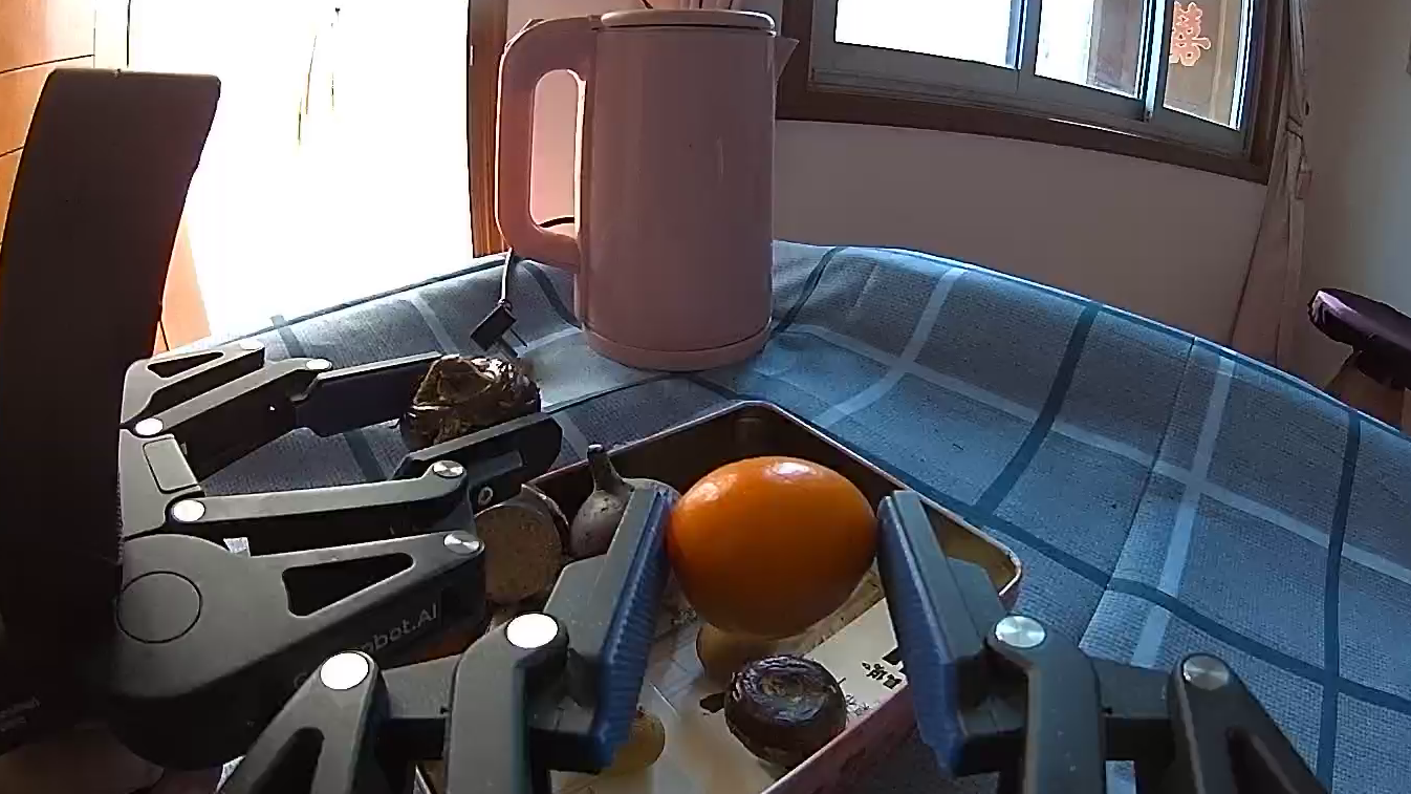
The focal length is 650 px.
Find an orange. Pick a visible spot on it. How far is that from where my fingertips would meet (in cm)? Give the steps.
Where the fingertips would meet: pixel (774, 518), depth: about 12.9 cm
Orange: pixel (771, 539), depth: about 10.5 cm
Forward = object depth - fingertip depth = 10.5 - 12.9 = -2.4 cm
Right of the fingertips: about -0.1 cm
Down from the fingertips: about -0.3 cm
Straight-line distance = sqrt(forward^2 + right^2 + down^2) = sqrt((-2.4)^2 + (-0.1)^2 + (-0.3)^2) = 2.4 cm
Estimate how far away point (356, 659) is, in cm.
6.4
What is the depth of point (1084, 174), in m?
1.43
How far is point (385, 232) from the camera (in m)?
1.04
